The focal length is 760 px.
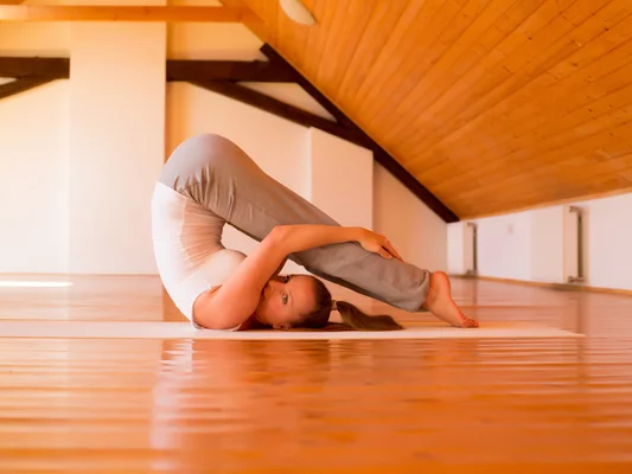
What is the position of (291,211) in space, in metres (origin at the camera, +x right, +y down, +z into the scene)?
(-0.08, -0.08, 2.42)

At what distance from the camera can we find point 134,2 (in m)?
8.27

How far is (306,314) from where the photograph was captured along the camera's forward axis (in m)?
2.40

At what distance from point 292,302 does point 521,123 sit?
336 centimetres

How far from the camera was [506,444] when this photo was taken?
1.00m

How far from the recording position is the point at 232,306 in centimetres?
228

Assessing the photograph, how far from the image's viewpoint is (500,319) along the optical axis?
3.10 meters

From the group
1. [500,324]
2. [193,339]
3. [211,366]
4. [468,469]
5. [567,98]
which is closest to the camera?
[468,469]

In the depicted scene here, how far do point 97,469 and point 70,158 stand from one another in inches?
316

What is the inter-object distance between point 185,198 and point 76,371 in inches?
37.6

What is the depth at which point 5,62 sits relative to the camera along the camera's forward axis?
8.51m

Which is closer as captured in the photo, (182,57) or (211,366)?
(211,366)

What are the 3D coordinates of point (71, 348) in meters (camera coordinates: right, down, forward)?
(-0.65, 0.30, 2.03)

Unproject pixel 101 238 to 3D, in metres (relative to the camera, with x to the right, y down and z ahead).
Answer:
(-2.37, 0.02, 8.45)

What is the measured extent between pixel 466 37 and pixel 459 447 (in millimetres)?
4014

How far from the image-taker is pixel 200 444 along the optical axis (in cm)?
99

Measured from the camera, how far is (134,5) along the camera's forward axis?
7.63 m

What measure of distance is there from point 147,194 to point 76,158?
34.7 inches

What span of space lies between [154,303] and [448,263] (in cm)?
552

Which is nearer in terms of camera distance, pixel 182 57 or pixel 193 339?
pixel 193 339

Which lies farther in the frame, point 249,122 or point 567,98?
point 249,122

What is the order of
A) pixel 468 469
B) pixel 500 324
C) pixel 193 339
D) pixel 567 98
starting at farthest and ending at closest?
pixel 567 98
pixel 500 324
pixel 193 339
pixel 468 469

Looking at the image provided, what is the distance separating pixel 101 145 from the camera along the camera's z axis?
8450 millimetres
